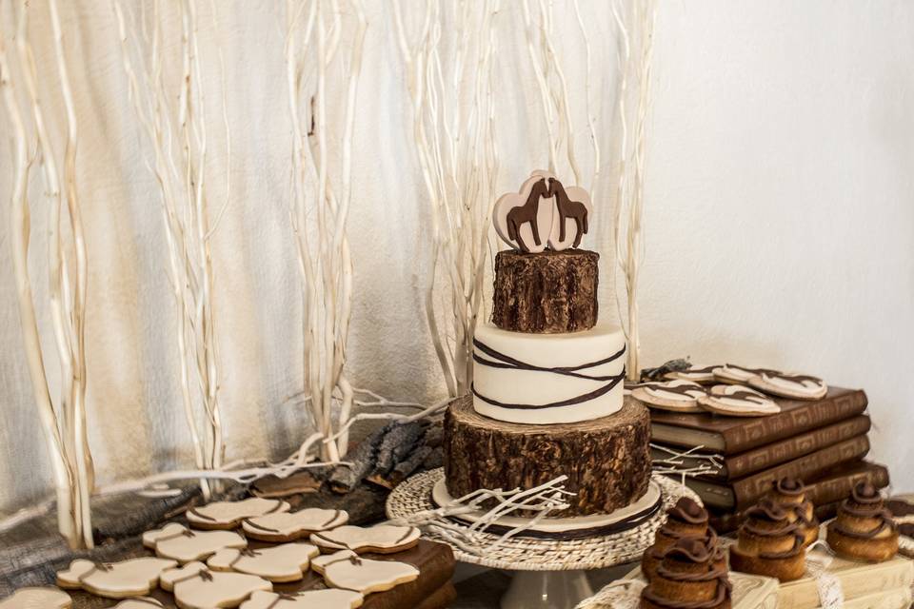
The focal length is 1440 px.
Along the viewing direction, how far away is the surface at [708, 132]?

2.35 meters

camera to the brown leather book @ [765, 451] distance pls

1.81 meters

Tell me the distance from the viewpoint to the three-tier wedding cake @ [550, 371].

1.61 meters

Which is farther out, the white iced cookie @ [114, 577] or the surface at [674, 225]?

the surface at [674, 225]

